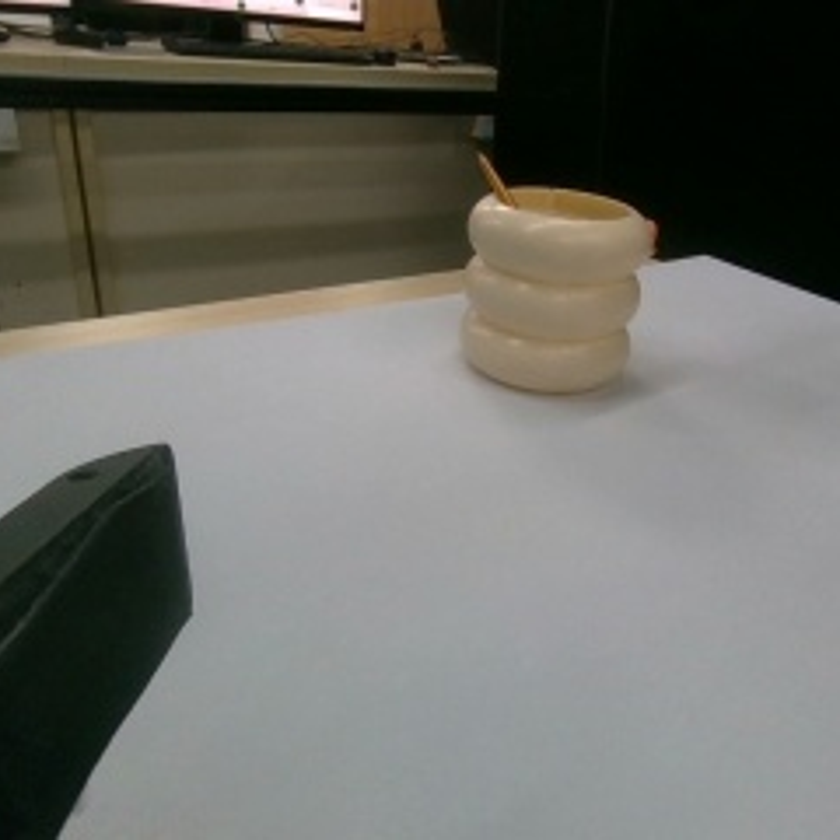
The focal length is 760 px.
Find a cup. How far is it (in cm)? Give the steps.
Position in the image: (561, 246)
Endpoints: (466, 284), (637, 295)
Size in pixels = √((637 - 466)² + (295 - 284)²) = 171 px
Real size ≈ 9.6 cm
Depth = focal length × real size / size in pixels = 760 × 9.6 / 171 = 42.7 cm
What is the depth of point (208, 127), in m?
1.513
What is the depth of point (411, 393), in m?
0.423
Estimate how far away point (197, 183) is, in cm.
154.1
